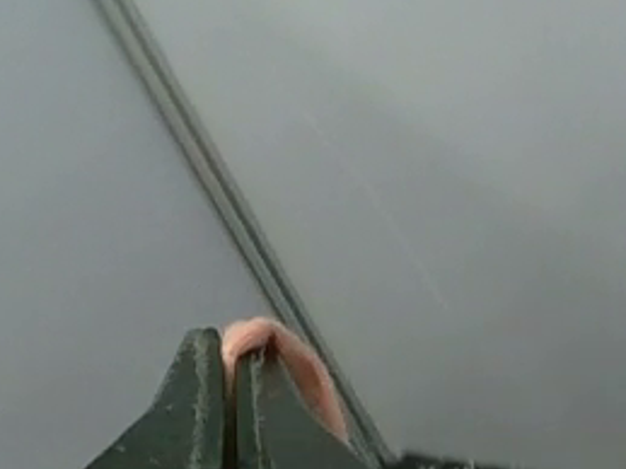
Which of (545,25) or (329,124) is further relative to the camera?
(329,124)

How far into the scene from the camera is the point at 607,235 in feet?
2.657

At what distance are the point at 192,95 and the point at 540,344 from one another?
45.1 cm

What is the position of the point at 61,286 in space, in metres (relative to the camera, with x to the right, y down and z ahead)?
(-0.263, 0.054, 0.972)

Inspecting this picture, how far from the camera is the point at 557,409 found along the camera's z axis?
98.5cm

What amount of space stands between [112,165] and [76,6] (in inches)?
6.92

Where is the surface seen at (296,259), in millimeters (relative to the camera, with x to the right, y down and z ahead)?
(-21, 29, 1106)

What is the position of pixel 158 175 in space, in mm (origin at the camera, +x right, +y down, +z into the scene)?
(-175, -66, 1056)

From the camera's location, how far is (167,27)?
3.274 ft

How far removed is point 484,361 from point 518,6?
1.367 feet

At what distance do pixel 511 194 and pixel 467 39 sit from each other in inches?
5.88

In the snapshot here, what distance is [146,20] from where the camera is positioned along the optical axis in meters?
1.009

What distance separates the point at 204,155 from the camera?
3.517ft

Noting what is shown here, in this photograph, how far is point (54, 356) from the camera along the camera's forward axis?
3.154ft

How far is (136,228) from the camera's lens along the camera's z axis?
1.033 meters

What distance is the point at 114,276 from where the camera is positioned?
1014 millimetres

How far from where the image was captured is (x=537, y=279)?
2.922ft

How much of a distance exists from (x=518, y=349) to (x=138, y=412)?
0.406 meters

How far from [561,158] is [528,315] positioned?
196 mm
